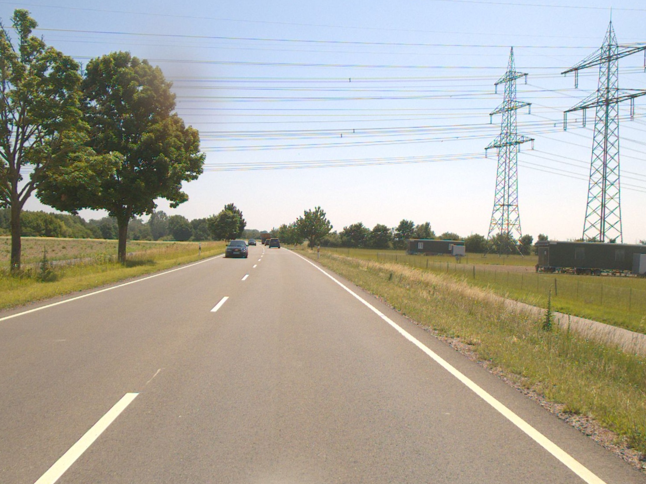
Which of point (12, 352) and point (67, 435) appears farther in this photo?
point (12, 352)

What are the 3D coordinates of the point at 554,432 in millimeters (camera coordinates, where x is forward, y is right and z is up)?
(5853, 1877, -1476)

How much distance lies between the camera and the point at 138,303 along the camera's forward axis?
1623 centimetres

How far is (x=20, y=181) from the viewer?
23523mm

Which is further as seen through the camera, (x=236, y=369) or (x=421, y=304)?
(x=421, y=304)

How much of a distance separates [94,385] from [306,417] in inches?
96.9

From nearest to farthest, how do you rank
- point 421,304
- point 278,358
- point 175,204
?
point 278,358 < point 421,304 < point 175,204

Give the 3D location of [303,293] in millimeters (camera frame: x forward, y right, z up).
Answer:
(20004, -544, -1377)

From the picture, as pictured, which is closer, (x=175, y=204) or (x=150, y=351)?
(x=150, y=351)

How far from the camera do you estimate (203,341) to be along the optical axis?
10680 millimetres

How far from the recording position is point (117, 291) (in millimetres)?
19826

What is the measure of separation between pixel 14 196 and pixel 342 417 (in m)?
20.5

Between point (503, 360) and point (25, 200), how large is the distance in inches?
758

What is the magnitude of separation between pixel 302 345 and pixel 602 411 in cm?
460

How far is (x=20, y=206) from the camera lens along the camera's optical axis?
23802 millimetres

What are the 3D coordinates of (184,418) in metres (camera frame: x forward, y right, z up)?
(6.19, -1.20, -1.46)

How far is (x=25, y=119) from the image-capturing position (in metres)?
23.1

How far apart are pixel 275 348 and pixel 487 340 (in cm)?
374

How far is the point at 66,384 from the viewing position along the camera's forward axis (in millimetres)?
7370

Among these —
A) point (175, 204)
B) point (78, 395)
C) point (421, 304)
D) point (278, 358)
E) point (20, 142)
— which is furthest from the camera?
point (175, 204)

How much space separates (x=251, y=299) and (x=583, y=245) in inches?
2690

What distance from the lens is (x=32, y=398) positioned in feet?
22.2

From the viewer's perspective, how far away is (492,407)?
674cm
